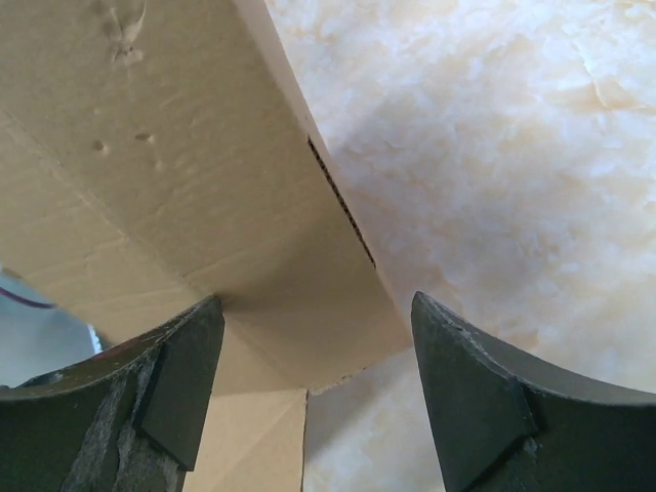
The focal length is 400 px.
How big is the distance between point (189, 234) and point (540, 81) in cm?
35.6

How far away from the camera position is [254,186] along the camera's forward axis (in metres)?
0.115

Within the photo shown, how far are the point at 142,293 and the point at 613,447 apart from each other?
0.142 m

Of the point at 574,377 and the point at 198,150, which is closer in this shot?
the point at 574,377

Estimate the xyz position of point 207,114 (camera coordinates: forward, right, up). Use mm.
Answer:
(100, -30, 34)

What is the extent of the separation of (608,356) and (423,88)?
28.8 centimetres

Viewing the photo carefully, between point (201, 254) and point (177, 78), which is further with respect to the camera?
point (201, 254)

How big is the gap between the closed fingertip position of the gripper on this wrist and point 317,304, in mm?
4

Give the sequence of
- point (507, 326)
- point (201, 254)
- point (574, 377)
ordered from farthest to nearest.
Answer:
point (507, 326) → point (201, 254) → point (574, 377)

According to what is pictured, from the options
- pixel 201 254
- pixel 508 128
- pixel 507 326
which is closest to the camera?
pixel 201 254

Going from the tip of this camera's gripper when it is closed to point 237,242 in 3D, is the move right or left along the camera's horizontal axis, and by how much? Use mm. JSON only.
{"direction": "left", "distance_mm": 25}

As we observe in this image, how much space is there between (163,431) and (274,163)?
7.2 centimetres

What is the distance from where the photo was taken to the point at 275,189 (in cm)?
11.7

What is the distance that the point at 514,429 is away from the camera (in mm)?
72

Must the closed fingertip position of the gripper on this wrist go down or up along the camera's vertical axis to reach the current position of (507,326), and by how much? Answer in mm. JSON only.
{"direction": "down", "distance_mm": 40}

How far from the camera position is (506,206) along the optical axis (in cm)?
33.8

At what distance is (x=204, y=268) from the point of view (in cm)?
13.6

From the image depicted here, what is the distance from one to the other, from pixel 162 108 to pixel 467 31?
0.399 metres

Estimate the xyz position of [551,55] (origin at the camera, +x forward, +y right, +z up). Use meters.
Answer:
(0.354, 0.200, 0.173)

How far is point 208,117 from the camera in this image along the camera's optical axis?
0.100 metres

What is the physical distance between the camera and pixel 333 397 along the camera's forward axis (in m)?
0.364

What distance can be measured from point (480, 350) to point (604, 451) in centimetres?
4.1

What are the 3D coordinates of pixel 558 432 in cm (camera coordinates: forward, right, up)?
(5.9, 3.4, -2.7)

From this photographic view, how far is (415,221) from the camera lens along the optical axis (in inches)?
14.68

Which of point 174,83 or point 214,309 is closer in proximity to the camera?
point 174,83

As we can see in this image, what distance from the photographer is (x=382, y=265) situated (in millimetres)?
376

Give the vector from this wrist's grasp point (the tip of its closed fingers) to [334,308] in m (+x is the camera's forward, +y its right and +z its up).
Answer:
(0.006, 0.006, -0.002)
